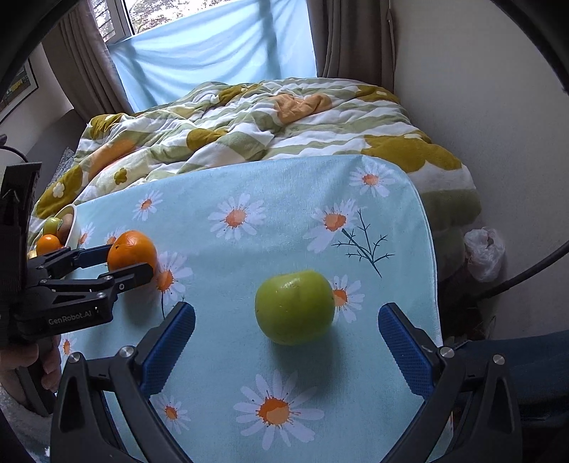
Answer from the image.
If you stuck a marker halfway between the orange at pixel <131, 249> and the green apple, which side of the marker would the orange at pixel <131, 249> be on, right or left?
left

Tap the orange at pixel <131, 249> on its side farthest from the green apple. Does it scoot right or left as the camera sees it?
right

